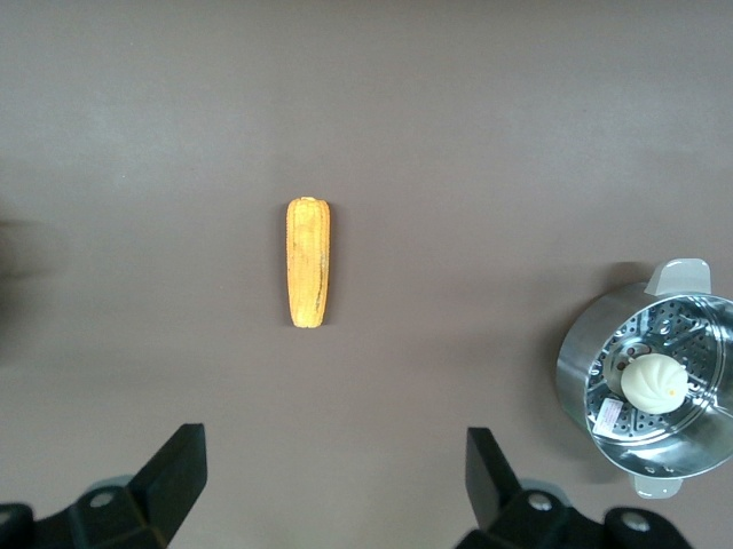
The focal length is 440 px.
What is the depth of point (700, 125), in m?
0.55
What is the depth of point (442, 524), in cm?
63.8
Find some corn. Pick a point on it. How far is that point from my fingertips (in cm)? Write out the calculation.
Where the fingertips would meet: at (340, 437), depth ≈ 16.4 cm
Corn: at (307, 263), depth ≈ 51.1 cm
Forward = object depth - fingertip depth = 51.1 - 16.4 = 34.7 cm
Right of the fingertips ≈ -6.0 cm
Down from the fingertips ≈ -7.4 cm
Total distance = √(forward² + right² + down²) = √(34.7² + (-6.0)² + (-7.4)²) = 36.0 cm
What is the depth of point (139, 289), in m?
0.55
